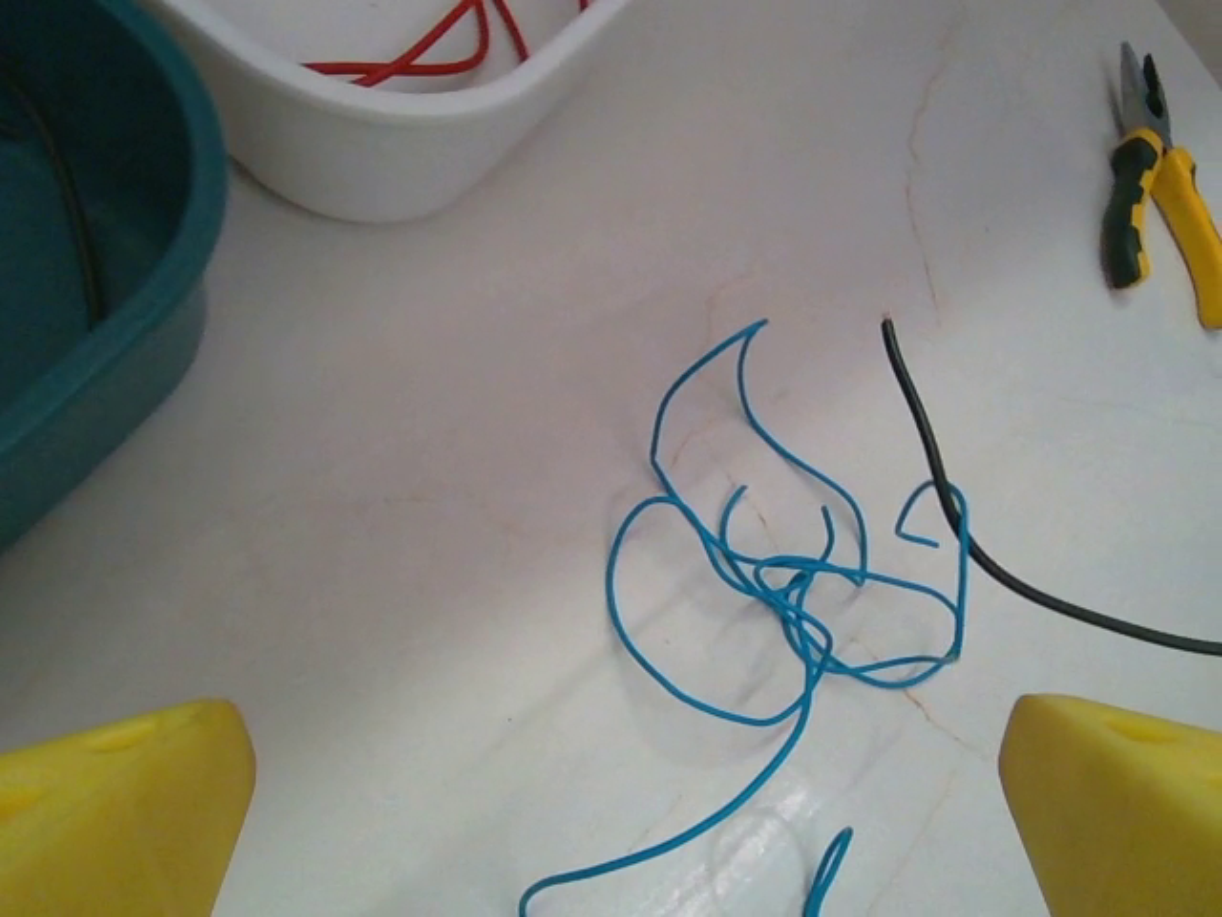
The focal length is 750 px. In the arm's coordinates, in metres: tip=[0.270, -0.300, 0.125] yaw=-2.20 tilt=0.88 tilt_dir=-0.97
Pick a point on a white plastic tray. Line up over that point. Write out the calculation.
White plastic tray: pixel (384, 153)
Where the gripper would land: (465, 742)
Error right in the image ≈ -0.037 m
Error up in the image ≈ 0.129 m
Image right, in the arm's axes = (cos(yaw), sin(yaw)) = (cos(-2.20), sin(-2.20)) = (-0.589, -0.808)
Image up, in the arm's axes = (-sin(yaw), cos(yaw)) = (0.808, -0.589)
Move = error right × image right + error up × image up = -0.037 × (-0.589, -0.808) + 0.129 × (0.808, -0.589) = (0.126, -0.046) m
New position = tip + move = (0.270, -0.300) + (0.126, -0.046) = (0.396, -0.346) m
Length of the move = √(0.126² + (-0.046)²) = 0.134 m
Already lined up (within 0.02 m)? 0.134 ≥ 0.02, so no
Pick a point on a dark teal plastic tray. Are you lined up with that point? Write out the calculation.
Dark teal plastic tray: pixel (125, 104)
Where the gripper would land: (465, 742)
Error right in the image ≈ -0.090 m
Error up in the image ≈ 0.126 m
Image right, in the arm's axes = (cos(yaw), sin(yaw)) = (cos(-2.20), sin(-2.20)) = (-0.589, -0.808)
Image up, in the arm's axes = (-sin(yaw), cos(yaw)) = (0.808, -0.589)
Move = error right × image right + error up × image up = -0.090 × (-0.589, -0.808) + 0.126 × (0.808, -0.589) = (0.155, -0.001) m
New position = tip + move = (0.270, -0.300) + (0.155, -0.001) = (0.425, -0.301) m
Length of the move = √(0.155² + (-0.001)²) = 0.155 m
Lined up (within 0.02 m)? 0.155 ≥ 0.02, so no
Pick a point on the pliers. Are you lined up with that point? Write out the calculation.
Pliers: pixel (1148, 167)
Where the gripper would land: (465, 742)
Error right in the image ≈ 0.305 m
Error up in the image ≈ 0.254 m
Image right, in the arm's axes = (cos(yaw), sin(yaw)) = (cos(-2.20), sin(-2.20)) = (-0.589, -0.808)
Image up, in the arm's axes = (-sin(yaw), cos(yaw)) = (0.808, -0.589)
Move = error right × image right + error up × image up = 0.305 × (-0.589, -0.808) + 0.254 × (0.808, -0.589) = (0.026, -0.396) m
New position = tip + move = (0.270, -0.300) + (0.026, -0.396) = (0.296, -0.696) m
Length of the move = √(0.026² + (-0.396)²) = 0.397 m
Lined up (within 0.02 m)? 0.397 ≥ 0.02, so no
